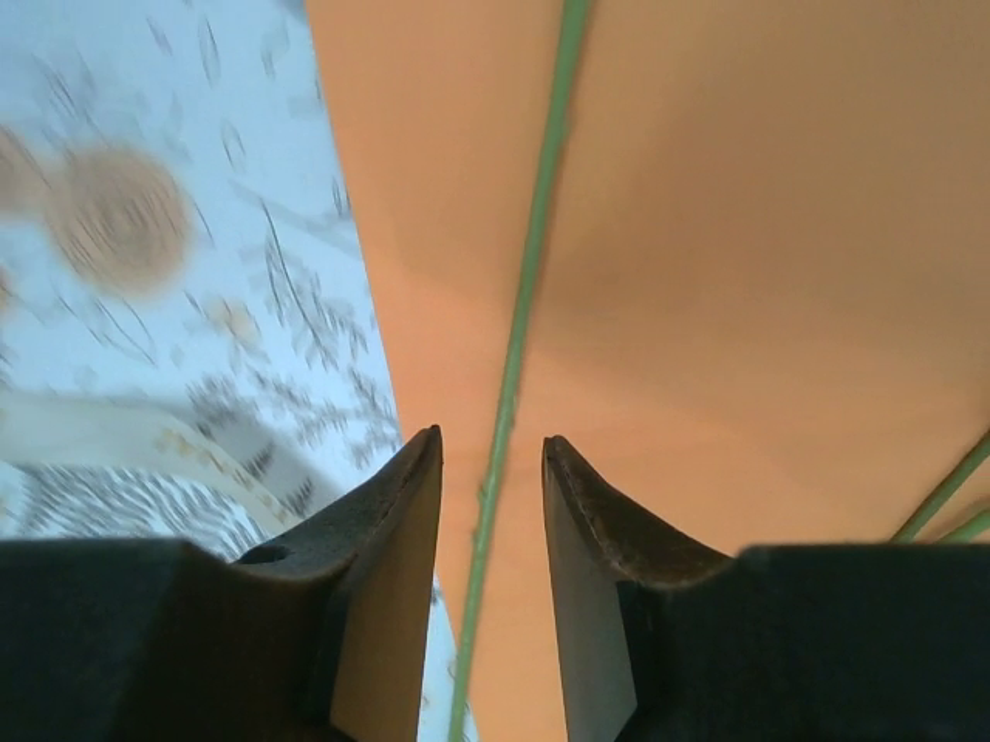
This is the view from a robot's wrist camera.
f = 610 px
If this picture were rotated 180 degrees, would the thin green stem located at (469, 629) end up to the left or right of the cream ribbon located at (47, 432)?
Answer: Left
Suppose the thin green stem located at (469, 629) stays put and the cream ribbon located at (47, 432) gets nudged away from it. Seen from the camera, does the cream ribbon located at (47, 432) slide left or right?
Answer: Left
